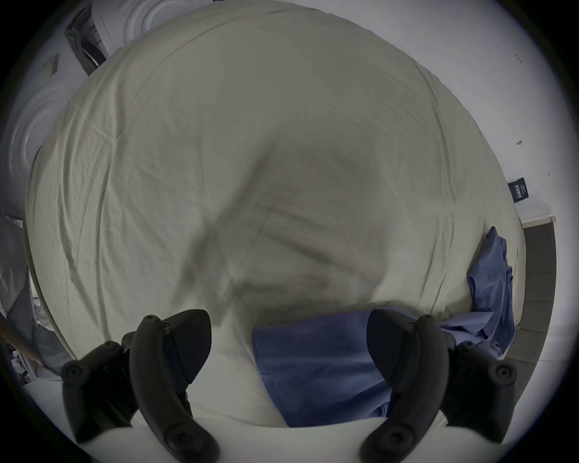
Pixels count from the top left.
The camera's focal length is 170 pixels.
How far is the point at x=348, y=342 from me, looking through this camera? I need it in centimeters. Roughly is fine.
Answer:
11 centimeters
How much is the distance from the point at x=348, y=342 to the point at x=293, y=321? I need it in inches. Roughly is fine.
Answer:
2 inches
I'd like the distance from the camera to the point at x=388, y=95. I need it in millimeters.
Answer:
160 millimeters
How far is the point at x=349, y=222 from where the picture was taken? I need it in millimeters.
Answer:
124 millimeters
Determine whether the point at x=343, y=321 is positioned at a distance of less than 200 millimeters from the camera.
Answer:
Yes
